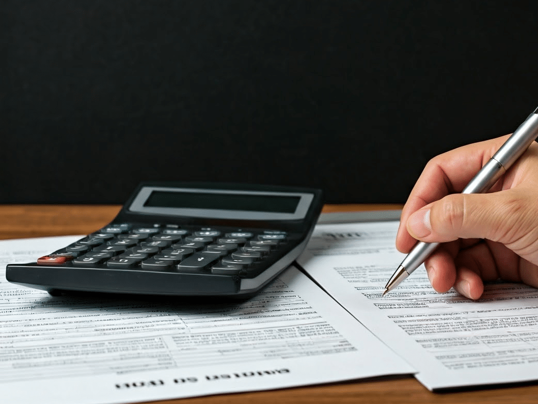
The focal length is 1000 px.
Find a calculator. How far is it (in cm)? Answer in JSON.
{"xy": [186, 243], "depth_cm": 50.4}
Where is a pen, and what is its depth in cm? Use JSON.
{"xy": [488, 177], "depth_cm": 48.7}
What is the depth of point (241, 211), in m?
0.584
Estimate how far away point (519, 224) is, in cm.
45.5
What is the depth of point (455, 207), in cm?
45.7
